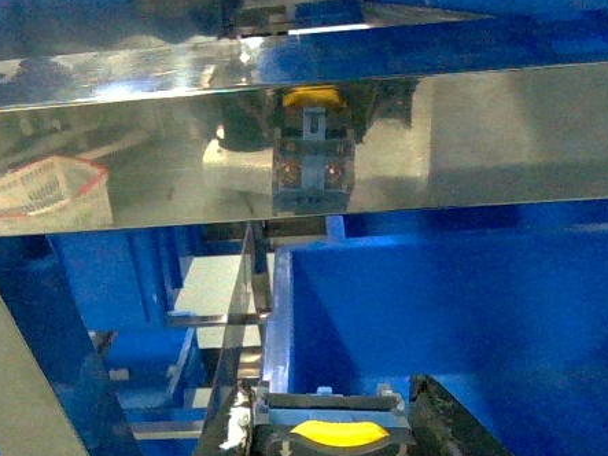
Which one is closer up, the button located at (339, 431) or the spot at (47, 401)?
the button located at (339, 431)
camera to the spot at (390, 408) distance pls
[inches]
Close to 3.8 in.
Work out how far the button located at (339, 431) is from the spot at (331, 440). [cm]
Straight line: 0.3 cm.
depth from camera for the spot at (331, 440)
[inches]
Somewhere near 3.3 in.
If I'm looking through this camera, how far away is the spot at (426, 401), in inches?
Its depth is about 3.3 in.
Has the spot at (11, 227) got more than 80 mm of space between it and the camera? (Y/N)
Y
